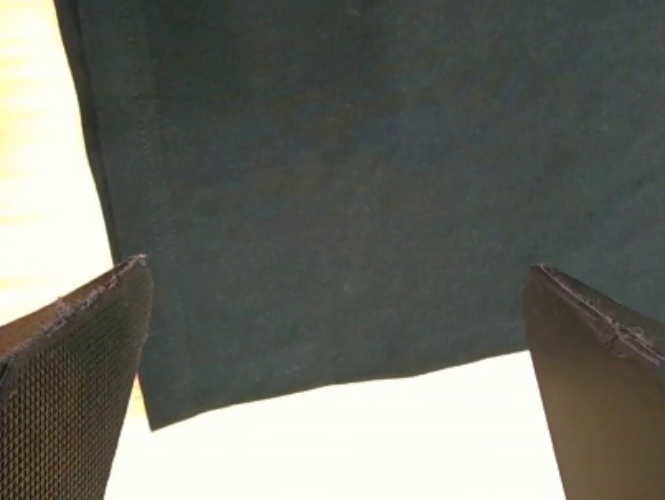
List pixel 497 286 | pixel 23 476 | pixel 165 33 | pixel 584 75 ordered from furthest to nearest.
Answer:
pixel 497 286, pixel 584 75, pixel 165 33, pixel 23 476

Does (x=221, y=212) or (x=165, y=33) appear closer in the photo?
(x=165, y=33)

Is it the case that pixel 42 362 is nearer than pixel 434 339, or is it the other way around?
pixel 42 362

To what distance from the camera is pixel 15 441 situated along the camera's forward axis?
0.302 feet

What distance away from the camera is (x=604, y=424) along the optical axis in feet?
0.349

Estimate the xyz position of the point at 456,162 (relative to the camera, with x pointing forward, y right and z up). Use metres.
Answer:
(0.236, 0.046, 0.032)

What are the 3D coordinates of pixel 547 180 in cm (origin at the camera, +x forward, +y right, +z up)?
(24.6, 8.3, 2.7)

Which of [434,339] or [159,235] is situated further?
[434,339]

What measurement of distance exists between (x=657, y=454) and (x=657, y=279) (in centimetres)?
21.9

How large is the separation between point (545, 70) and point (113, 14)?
144mm

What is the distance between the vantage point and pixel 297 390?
283 millimetres

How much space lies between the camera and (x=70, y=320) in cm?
11.2

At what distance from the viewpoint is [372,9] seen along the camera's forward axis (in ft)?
0.658

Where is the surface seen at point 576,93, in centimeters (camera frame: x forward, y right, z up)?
(22.8, 8.9, 5.7)

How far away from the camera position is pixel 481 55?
8.45 inches

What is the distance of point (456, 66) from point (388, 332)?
11.4cm

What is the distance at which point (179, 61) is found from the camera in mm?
201

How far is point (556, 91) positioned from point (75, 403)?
0.188 m

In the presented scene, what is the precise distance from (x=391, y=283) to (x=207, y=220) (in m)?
0.078

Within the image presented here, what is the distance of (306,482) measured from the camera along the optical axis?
1.038ft

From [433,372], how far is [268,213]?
0.364ft

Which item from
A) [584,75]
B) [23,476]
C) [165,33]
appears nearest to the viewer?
[23,476]

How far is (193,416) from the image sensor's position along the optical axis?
0.924ft
